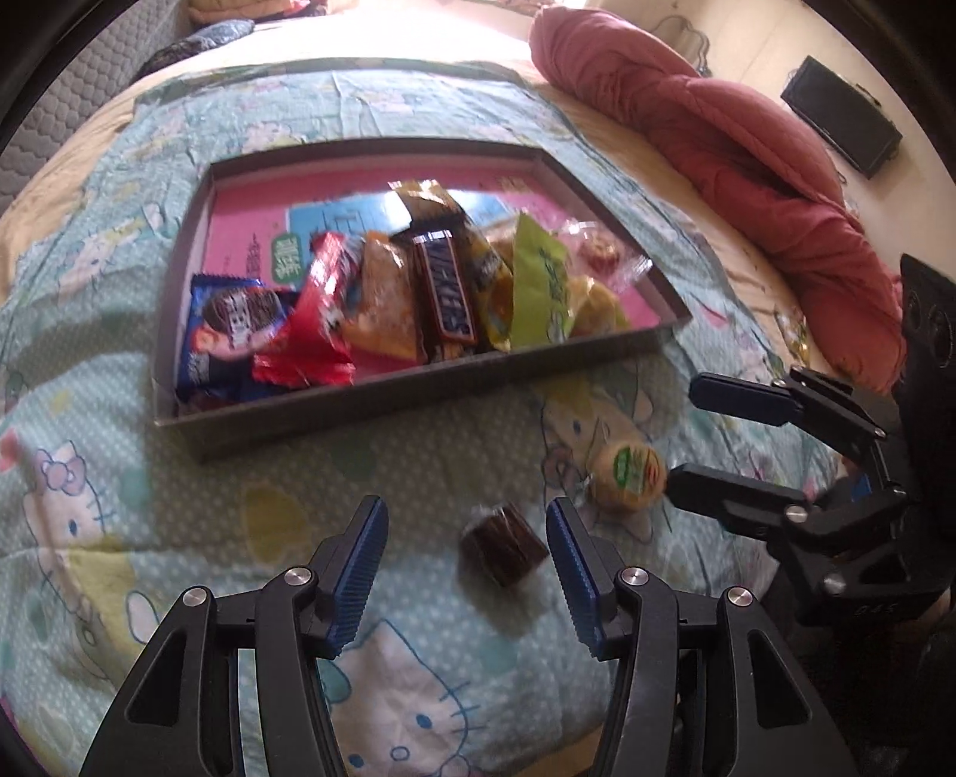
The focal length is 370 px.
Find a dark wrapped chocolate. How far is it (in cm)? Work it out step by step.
Pixel: (503, 551)
Opposite edges: (482, 564), (530, 526)
Size in pixels = sqrt((530 - 482)**2 + (564 - 526)**2) = 61 px
True size ~ 2.4 cm
Depth = focal length * true size / size in pixels = 370 * 2.4 / 61 = 14.6 cm
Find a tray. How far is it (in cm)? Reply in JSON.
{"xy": [382, 397], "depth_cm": 14.4}
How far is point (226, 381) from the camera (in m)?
0.123
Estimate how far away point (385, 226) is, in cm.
21.8
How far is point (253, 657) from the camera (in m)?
0.097
